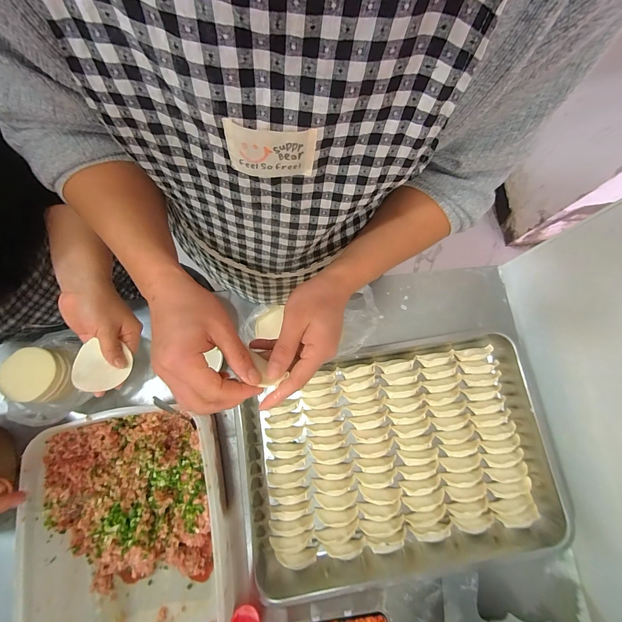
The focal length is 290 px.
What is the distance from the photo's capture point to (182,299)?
0.836 ft

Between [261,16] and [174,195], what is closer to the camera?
[261,16]

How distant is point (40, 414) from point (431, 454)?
63.5 centimetres

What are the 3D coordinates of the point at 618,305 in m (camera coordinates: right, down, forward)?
(0.404, -0.007, 0.378)

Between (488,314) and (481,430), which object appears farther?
(488,314)

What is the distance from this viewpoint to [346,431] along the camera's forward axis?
503 mm

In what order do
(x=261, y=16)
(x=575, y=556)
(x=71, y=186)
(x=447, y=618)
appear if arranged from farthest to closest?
(x=575, y=556) → (x=447, y=618) → (x=71, y=186) → (x=261, y=16)

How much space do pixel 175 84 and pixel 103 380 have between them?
361mm

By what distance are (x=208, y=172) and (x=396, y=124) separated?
0.15 metres

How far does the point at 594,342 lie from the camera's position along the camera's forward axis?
1.378 ft

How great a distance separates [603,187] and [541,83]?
1.19 meters

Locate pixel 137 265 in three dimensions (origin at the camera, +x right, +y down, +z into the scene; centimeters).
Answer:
(-16.0, -4.2, 26.5)

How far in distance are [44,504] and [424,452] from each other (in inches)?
22.36

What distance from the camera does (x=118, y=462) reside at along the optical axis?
43.1 centimetres

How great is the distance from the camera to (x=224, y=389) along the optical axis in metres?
0.25

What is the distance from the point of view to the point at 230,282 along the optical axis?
435mm

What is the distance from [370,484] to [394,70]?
52.4cm

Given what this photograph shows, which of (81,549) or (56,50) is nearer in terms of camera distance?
(56,50)

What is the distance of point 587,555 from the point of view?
1.482ft

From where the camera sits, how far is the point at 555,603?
44.3 cm

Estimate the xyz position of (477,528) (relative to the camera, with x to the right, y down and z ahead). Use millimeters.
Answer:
(261, 341, 452)

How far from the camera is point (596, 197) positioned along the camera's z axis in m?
1.04

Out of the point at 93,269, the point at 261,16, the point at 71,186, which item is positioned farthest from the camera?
the point at 93,269
